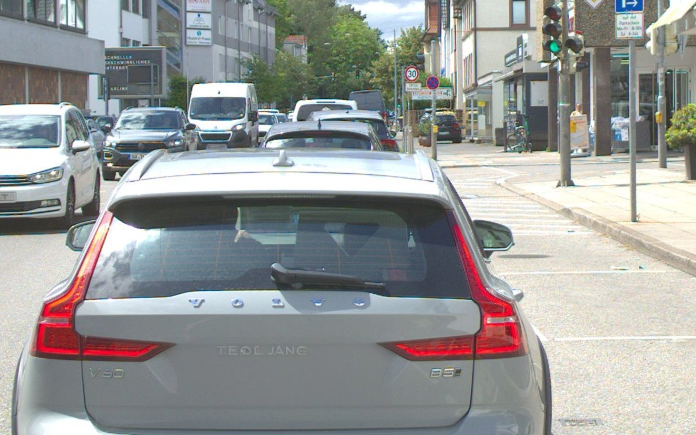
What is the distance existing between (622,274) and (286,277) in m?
11.0

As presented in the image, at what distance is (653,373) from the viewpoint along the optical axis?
11925mm

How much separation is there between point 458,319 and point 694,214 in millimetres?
19398

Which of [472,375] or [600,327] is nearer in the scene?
[472,375]

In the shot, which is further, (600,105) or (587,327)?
(600,105)

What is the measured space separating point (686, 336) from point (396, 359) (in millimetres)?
8290

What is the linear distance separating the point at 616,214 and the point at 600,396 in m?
14.2

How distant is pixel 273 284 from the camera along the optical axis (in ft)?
26.2

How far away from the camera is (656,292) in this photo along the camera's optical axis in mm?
16817

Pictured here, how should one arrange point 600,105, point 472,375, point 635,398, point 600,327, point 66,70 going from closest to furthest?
point 472,375 → point 635,398 → point 600,327 → point 600,105 → point 66,70

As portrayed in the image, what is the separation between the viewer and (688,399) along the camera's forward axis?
10928 mm

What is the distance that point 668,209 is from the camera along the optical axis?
26110 mm

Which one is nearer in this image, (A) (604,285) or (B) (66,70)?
(A) (604,285)

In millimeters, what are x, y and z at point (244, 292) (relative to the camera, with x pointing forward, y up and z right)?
(6196, -241, -333)

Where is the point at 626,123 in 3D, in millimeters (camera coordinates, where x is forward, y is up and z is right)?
(50805, 2487, 7371)

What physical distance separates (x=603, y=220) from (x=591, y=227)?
24cm

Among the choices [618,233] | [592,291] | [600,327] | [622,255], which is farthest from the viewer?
[618,233]

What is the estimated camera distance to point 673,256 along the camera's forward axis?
1994cm

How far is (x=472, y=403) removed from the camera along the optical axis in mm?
5913

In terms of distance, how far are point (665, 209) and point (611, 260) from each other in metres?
6.13

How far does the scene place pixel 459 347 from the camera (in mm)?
5881

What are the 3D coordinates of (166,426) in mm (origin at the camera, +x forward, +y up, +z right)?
(5847, -630, -550)

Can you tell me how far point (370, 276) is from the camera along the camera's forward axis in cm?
762
